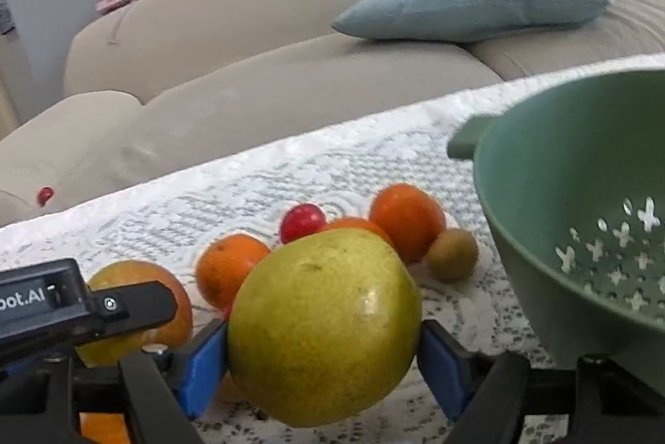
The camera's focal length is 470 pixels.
(1) Is a rightward sweep from the image centre the one that risks meeting the green colander?
Solution: Yes
(2) Moving sideways, through which edge could the green colander leave the frame only after the longer trip: left or right?
Solution: Left
(3) Would the test x > width / 2 evaluate to true for the kiwi?
Solution: Yes
